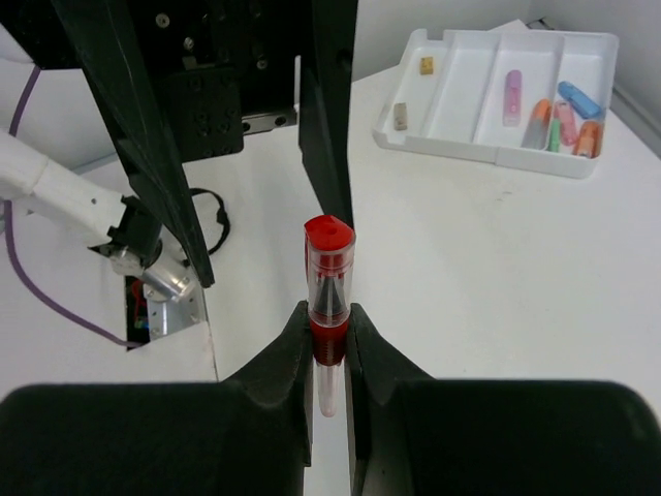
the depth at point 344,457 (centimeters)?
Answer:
47.6 cm
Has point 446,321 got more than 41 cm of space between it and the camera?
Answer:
Yep
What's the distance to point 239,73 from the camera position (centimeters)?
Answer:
19.0 cm
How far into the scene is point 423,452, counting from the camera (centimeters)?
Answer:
3.7 cm
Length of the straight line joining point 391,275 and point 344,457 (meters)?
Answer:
0.240 m
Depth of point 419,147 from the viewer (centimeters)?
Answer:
65.4 cm
